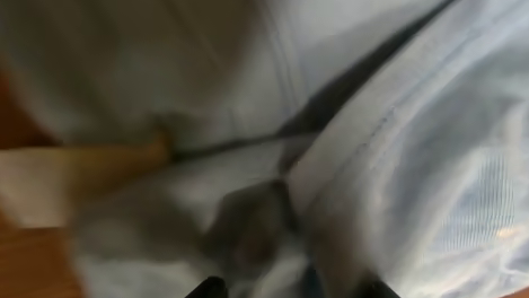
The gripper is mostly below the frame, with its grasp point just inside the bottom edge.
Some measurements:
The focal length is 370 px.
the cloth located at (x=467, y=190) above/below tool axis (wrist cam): Up 1.3 cm
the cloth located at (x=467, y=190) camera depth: 12.0 cm
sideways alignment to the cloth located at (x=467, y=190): Right 5.6 cm
